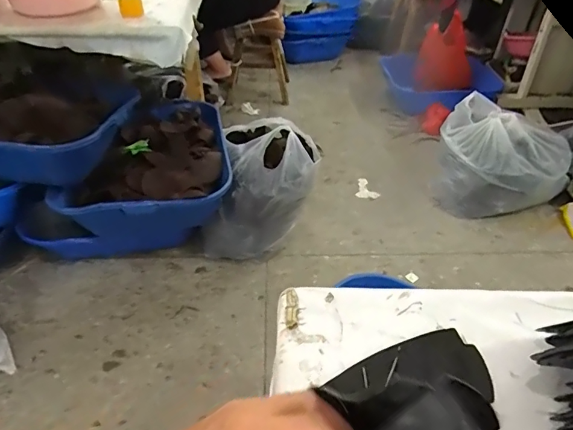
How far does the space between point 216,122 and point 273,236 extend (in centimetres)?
41.5

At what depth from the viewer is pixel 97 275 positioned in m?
1.429

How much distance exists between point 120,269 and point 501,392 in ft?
4.187

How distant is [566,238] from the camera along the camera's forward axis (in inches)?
59.99

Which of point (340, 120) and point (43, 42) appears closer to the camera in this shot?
point (43, 42)

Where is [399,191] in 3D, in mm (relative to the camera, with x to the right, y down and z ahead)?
(438, -90, 1698)

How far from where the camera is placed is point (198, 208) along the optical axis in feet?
4.127

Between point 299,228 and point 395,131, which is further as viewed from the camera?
point 395,131

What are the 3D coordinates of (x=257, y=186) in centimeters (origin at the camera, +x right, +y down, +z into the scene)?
(-8.6, -8.2, 129.9)

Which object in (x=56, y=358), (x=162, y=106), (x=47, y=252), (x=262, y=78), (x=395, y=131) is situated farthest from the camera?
(x=262, y=78)

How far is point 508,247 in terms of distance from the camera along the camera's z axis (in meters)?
1.456

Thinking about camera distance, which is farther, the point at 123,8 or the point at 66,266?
the point at 66,266

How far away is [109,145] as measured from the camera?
1375 mm

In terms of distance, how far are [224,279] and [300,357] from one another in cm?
99.5

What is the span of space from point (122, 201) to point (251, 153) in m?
0.391

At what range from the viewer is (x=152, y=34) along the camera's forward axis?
1.219 m

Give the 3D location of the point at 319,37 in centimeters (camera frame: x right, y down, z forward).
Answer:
(18.5, -99.5, 248.2)

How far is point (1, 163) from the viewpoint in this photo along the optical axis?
3.955ft

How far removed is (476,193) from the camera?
1.512 metres

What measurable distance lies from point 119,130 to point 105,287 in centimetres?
49.4

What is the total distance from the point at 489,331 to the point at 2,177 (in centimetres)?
131.9

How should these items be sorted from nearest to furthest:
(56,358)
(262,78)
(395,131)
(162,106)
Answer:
(56,358), (162,106), (395,131), (262,78)

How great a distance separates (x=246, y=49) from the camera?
2289 millimetres
